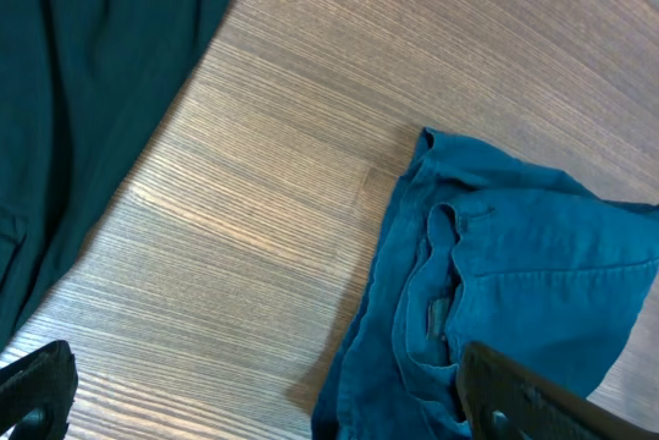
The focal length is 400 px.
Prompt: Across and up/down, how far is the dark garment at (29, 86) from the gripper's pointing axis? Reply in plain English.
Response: The sideways and vertical offset from the gripper's axis to the dark garment at (29, 86) is 15.3 cm to the left and 3.9 cm up.

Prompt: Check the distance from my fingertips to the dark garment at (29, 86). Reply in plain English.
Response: The dark garment at (29, 86) sits 24.7 cm from the gripper's fingertips.

